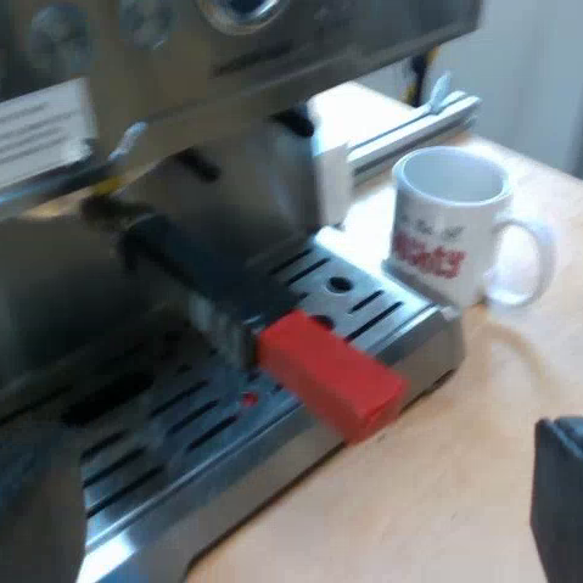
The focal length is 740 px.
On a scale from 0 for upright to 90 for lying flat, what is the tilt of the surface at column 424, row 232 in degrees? 2
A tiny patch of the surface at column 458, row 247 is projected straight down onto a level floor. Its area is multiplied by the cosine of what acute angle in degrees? 90
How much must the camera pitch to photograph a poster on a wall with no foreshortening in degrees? 39
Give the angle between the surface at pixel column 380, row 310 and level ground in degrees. 1
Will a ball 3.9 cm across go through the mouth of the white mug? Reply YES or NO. YES
